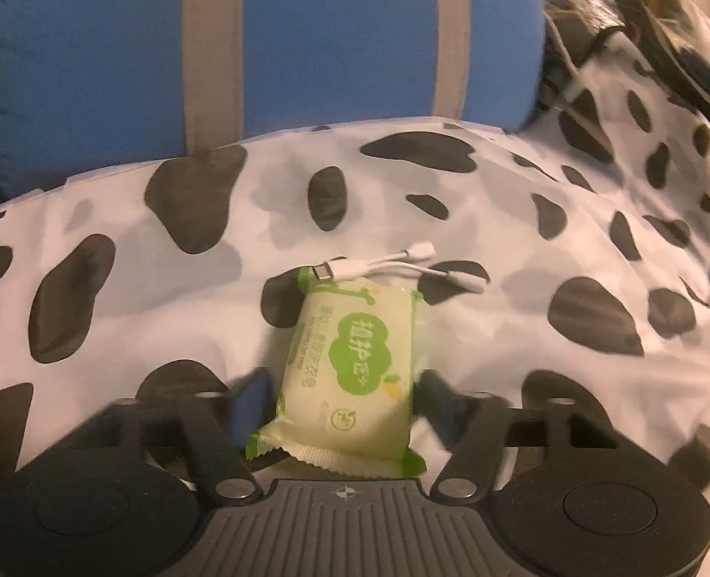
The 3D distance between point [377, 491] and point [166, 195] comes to 23 centimeters.
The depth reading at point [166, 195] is 22 centimeters.
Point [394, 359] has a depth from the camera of 14 centimeters.
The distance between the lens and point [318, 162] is 26 centimeters.
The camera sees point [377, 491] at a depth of 6 centimeters.
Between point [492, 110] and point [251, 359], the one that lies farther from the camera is point [492, 110].
